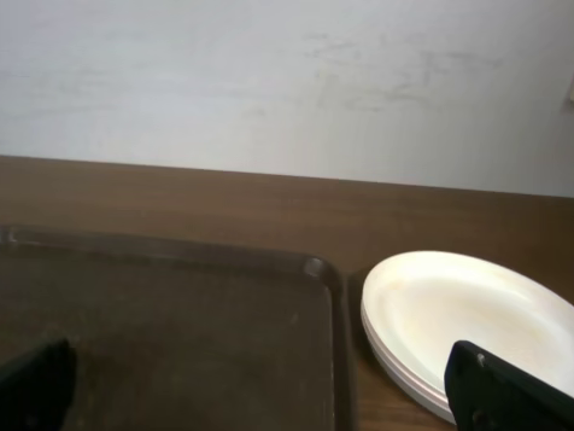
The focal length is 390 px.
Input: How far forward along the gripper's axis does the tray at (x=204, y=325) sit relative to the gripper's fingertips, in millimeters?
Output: 197mm
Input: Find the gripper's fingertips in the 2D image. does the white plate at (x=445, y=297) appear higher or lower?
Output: higher
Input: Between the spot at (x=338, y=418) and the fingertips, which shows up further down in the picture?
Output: the spot at (x=338, y=418)
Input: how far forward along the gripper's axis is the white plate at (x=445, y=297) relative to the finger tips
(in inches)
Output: 9.1in
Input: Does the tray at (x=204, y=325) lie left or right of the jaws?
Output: left
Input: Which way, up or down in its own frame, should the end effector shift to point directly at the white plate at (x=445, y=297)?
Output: down
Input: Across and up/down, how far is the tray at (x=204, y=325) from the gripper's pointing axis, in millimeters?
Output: left: 48mm, down: 156mm
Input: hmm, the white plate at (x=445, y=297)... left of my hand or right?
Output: right
